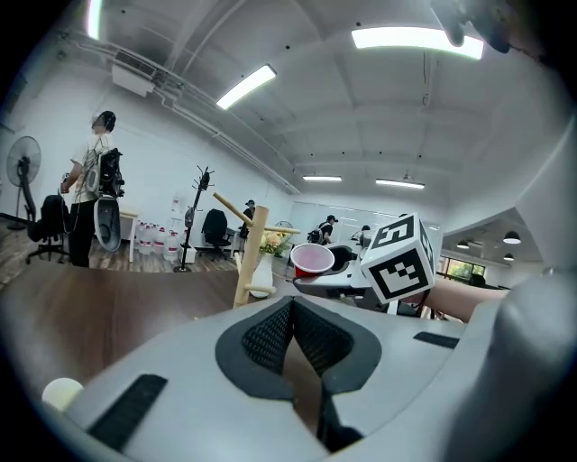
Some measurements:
(1) Which is the closer of the two, pixel (352,281) or pixel (214,165)?
Solution: pixel (352,281)
(2) Depth of pixel (203,288) from the viewer (centimeters)? Spell it out.
Solution: forty-six centimetres
(3) Check: pixel (254,181) nearer than 520 centimetres to camera?
Solution: yes
(4) checking depth order, pixel (169,267) or pixel (240,133) nearer the camera?
Solution: pixel (169,267)
